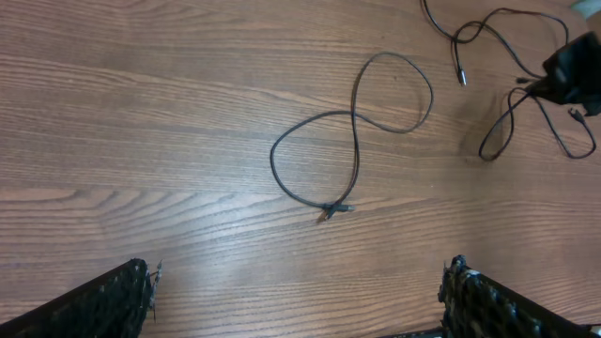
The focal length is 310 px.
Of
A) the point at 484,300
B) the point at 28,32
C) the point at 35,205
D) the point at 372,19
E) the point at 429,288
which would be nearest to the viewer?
the point at 484,300

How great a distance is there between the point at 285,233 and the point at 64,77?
1.143 ft

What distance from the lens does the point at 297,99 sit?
483 millimetres

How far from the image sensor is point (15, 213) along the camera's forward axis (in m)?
0.333

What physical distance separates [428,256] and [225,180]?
34.7 cm

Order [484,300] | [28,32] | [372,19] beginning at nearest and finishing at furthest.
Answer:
[484,300] → [28,32] → [372,19]

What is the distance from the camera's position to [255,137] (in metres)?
0.447

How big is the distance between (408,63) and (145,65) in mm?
457

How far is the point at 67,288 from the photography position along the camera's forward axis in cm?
33.3

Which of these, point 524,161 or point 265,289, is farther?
point 524,161

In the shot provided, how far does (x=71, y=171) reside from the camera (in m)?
0.360

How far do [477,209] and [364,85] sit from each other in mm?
307

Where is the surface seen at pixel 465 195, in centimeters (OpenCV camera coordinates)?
(29.9, 4.8, 55.4)

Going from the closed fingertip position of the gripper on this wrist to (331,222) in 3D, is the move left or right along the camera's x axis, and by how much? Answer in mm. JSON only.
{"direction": "right", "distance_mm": 45}

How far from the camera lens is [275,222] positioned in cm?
42.8

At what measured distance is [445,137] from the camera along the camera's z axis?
1.870 ft

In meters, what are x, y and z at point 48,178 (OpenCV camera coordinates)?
(-0.294, 0.011, 0.350)

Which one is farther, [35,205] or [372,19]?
[372,19]

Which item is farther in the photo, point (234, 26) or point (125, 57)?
point (234, 26)

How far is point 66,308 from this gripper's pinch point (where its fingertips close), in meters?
0.058

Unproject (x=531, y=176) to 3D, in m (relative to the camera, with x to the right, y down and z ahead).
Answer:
(0.477, 0.015, 0.625)

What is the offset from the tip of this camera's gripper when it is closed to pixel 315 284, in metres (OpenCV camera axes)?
(0.021, 0.128, 0.332)

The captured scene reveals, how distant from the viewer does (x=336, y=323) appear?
424 millimetres

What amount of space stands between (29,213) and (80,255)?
0.236 feet

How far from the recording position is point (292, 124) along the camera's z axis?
47.1 cm

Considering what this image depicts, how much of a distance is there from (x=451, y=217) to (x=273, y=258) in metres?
0.324

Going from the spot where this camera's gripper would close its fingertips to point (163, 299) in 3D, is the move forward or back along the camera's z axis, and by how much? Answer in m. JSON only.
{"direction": "forward", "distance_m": 0.266}
